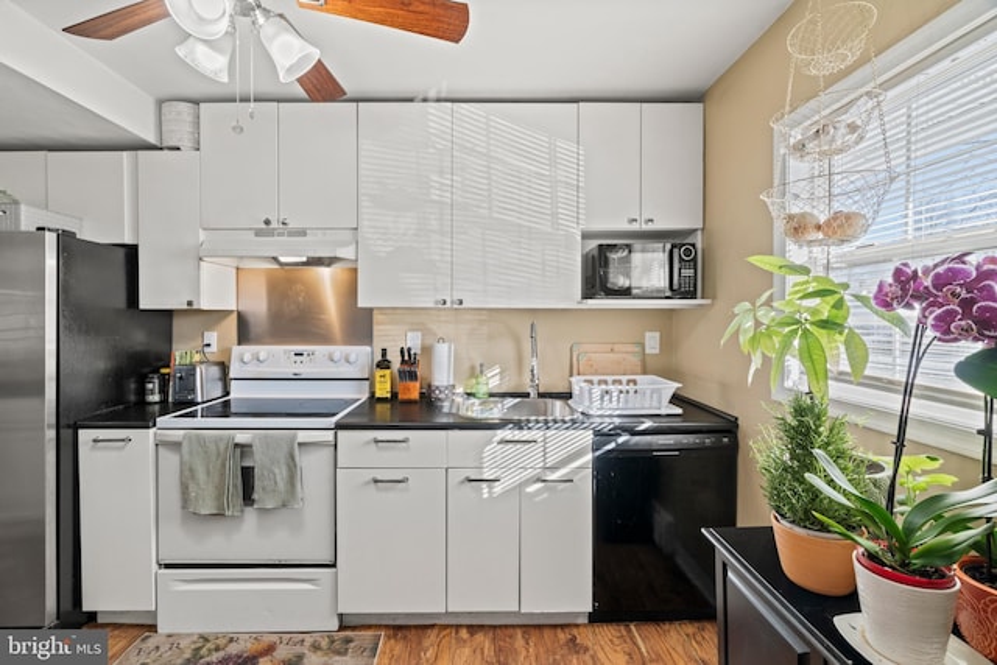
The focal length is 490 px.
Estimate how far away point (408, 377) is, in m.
2.637
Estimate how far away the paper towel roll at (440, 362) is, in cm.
266.4
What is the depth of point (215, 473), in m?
2.066
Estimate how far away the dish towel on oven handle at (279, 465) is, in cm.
206.2
